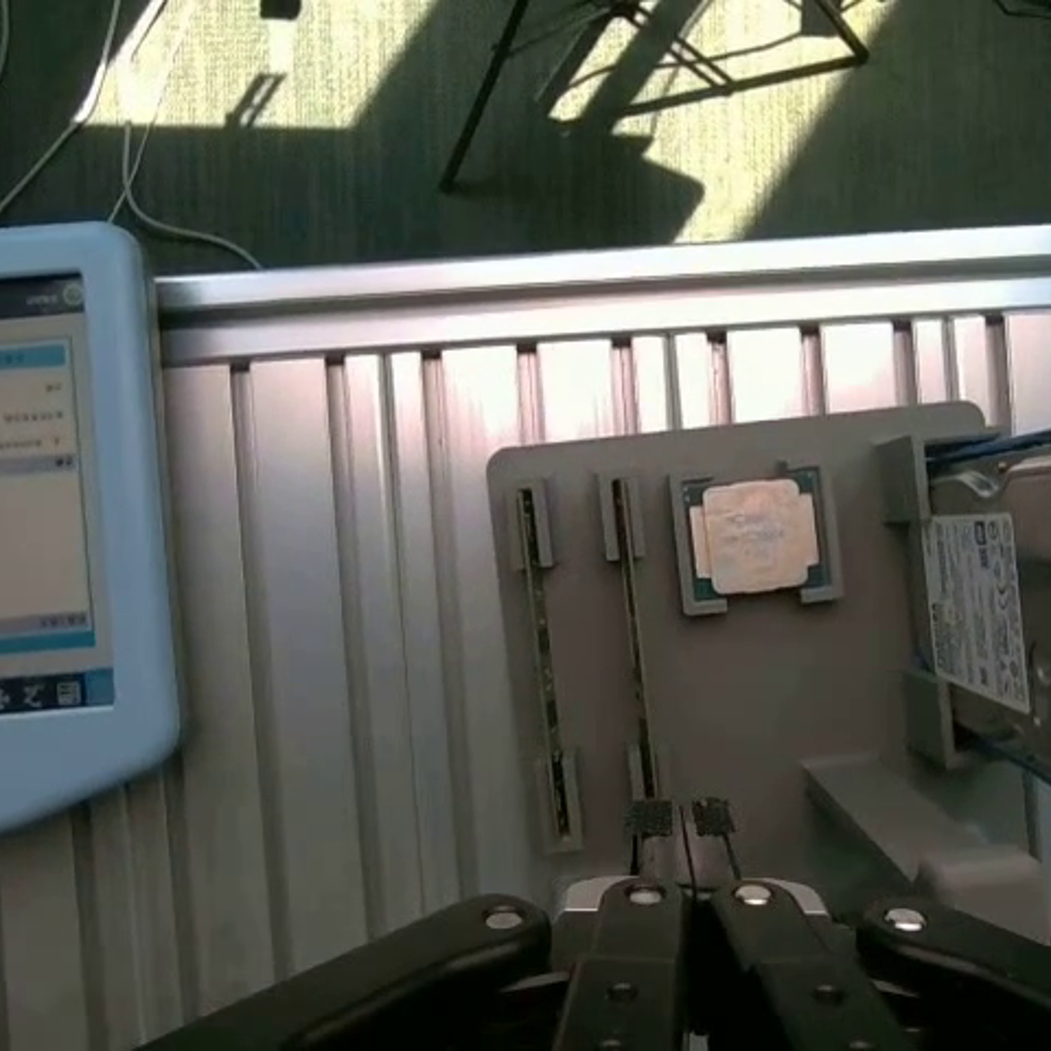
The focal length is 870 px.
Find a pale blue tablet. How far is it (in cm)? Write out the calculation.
Position in the image: (49, 684)
Endpoints: (50, 228), (50, 811)
Size in the image = 811 - 228 = 583 px
Physical size ≈ 21.7 cm
Depth = focal length * physical size / size in the image = 870 * 21.7 / 583 = 32.4 cm
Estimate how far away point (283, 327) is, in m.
0.357
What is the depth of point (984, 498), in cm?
27.7
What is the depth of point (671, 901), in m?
0.102
